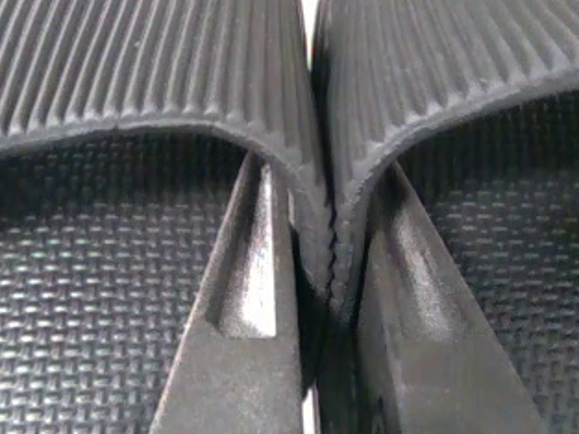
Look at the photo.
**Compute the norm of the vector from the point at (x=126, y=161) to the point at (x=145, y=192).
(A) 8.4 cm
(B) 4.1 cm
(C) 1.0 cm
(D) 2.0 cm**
C

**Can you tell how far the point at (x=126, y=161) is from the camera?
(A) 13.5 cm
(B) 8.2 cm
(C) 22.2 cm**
A

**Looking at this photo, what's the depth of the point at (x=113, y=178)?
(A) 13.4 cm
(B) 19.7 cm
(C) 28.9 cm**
A

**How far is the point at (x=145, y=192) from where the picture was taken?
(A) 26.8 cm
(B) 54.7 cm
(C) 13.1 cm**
C

